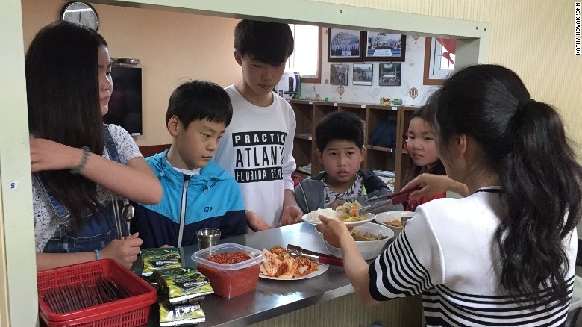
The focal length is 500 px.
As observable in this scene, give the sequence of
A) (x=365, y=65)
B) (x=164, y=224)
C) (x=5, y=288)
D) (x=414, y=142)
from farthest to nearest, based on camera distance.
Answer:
(x=365, y=65)
(x=414, y=142)
(x=164, y=224)
(x=5, y=288)

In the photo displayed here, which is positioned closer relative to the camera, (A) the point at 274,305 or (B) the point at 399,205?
(A) the point at 274,305

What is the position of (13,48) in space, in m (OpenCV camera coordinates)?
(-0.44, -0.18, 0.79)

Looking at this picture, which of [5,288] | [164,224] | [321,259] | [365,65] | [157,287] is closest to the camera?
[5,288]

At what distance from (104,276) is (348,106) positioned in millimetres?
4288

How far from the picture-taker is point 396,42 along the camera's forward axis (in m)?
4.83

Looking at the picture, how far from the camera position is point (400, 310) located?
1.80 metres

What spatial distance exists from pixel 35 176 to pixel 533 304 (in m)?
1.05

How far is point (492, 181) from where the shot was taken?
952 mm

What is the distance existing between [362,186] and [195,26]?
150 inches

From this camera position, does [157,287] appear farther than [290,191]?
No

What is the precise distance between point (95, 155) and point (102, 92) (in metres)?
0.27

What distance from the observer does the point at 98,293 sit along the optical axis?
0.99 m

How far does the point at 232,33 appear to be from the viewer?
5.66 metres

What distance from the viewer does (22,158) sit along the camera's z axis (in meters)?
0.83

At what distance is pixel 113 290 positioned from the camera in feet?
3.27

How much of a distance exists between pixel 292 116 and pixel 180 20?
3493 millimetres

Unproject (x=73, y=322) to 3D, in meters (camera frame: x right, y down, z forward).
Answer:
(-0.37, 0.27, 0.85)

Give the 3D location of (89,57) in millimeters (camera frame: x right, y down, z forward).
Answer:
(-456, -239, 1134)

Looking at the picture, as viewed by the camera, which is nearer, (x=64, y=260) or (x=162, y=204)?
(x=64, y=260)

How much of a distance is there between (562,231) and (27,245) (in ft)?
3.16

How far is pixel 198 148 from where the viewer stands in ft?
5.29

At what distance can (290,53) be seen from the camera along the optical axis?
2.00 m
